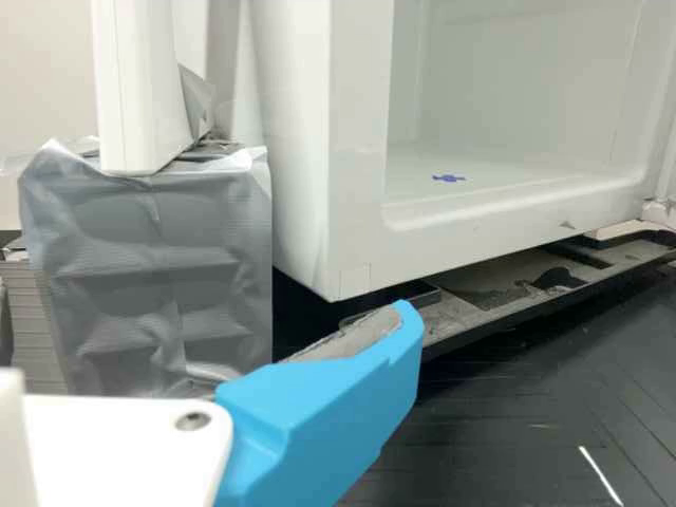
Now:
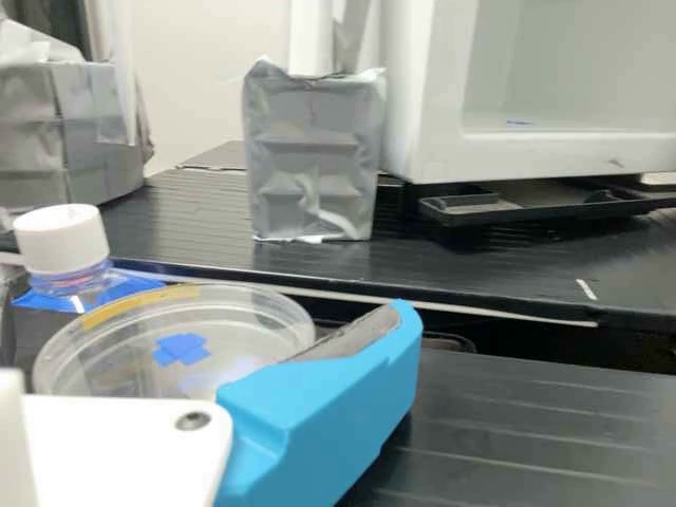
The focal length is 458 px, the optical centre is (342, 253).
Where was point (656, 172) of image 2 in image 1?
[609, 226]
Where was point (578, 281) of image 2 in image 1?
[583, 452]
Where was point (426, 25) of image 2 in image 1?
[321, 81]
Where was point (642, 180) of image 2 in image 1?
[594, 236]
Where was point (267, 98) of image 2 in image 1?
[69, 209]
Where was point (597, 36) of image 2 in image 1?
[515, 65]
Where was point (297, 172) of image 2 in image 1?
[141, 315]
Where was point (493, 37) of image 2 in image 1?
[399, 65]
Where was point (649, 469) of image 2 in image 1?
out of view
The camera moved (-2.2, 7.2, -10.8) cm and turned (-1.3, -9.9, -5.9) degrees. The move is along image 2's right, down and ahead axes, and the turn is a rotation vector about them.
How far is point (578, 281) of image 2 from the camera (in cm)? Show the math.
Match in image 1: (583, 452)
Lens distortion: small
Without the rotation = (583, 452) rotated by (1.3, 9.9, 5.9) degrees = (667, 492)
Shift in y = 492 - 281 = 211 px
Pixels from centre = 492 - 253 = 239 px
Depth = (focal length · move down - pixels from centre · move ahead) / shift = (458 · 7.2 - 239 · (-10.8)) / 211 = (3297.6 - (-2581.2)) / 211 = 5878.8 / 211 = 27.9 cm
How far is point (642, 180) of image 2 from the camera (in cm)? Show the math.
Match in image 1: (594, 236)
Lens distortion: small
Without the rotation = (594, 236) rotated by (1.3, 9.9, 5.9) degrees = (710, 256)
Shift in y = 256 - 180 = 76 px
Pixels from centre = 256 - 253 = 3 px
Depth = (focal length · move down - pixels from centre · move ahead) / shift = (458 · 7.2 - 3 · (-10.8)) / 76 = (3297.6 - (-32.4)) / 76 = 3330 / 76 = 43.8 cm
